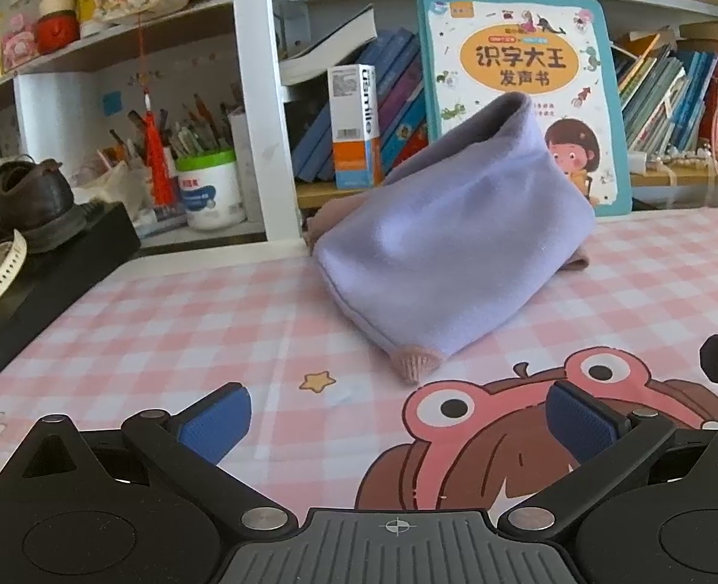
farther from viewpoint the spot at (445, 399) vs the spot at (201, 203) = spot at (201, 203)
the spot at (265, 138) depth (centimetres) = 47
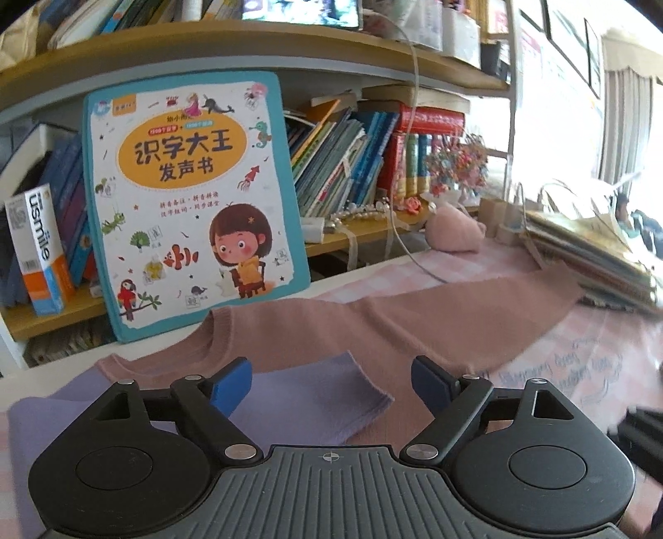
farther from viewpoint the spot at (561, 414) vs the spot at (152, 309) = spot at (152, 309)
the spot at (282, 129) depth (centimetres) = 34
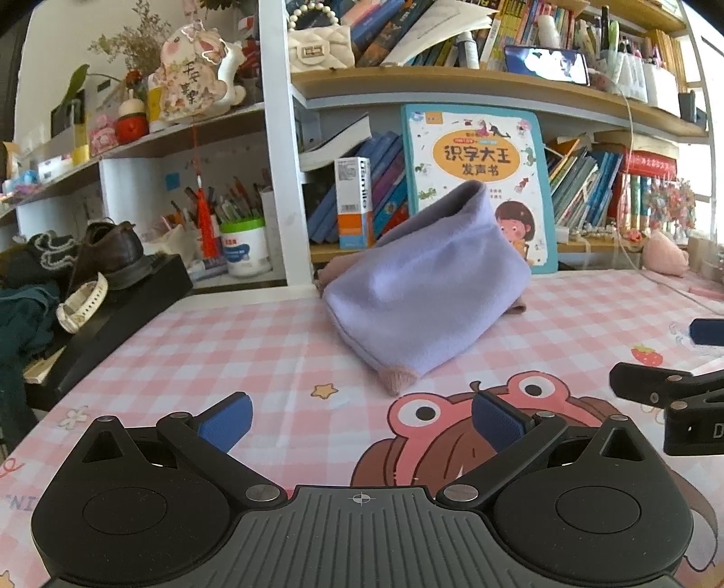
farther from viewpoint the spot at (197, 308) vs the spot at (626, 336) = spot at (197, 308)
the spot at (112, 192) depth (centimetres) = 54
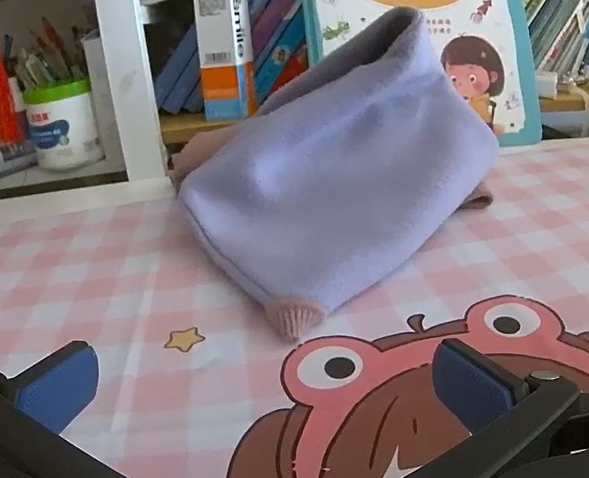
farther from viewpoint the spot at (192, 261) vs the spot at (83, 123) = spot at (83, 123)
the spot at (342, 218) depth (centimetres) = 31
